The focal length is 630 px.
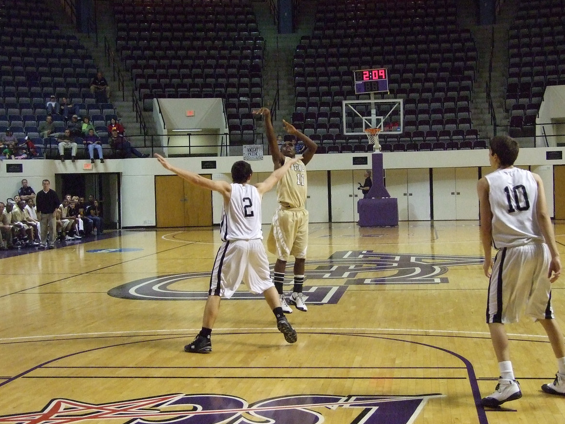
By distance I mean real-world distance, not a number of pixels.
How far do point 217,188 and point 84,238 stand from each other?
1474 cm

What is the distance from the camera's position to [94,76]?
25850 mm

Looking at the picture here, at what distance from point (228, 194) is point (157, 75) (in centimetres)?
2250

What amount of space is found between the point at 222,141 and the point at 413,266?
15287 millimetres

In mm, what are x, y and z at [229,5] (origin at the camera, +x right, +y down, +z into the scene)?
(-2601, -10098, 31023)

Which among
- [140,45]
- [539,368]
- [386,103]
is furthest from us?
[140,45]

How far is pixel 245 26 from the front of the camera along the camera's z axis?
29.6 meters

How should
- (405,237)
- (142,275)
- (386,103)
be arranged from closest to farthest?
(142,275) → (405,237) → (386,103)

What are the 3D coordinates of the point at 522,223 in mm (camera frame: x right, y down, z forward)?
(1450, 67, 3836)

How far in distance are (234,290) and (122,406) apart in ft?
5.33

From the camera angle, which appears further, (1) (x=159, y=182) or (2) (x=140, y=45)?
(2) (x=140, y=45)

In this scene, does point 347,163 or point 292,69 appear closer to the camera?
point 347,163

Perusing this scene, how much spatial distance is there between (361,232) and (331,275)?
8.71 meters

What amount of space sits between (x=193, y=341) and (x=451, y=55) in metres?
24.0

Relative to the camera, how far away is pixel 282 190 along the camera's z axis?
23.0ft

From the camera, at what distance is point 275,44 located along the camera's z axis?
29937 millimetres

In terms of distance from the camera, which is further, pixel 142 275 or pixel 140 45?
pixel 140 45

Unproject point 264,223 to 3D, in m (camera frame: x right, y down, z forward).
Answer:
(-0.69, 0.43, 24.38)

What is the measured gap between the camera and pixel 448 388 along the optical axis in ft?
13.6

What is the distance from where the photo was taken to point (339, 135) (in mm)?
24190

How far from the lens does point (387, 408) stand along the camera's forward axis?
3786 millimetres

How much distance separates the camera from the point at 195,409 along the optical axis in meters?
3.88

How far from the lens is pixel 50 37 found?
89.7 ft
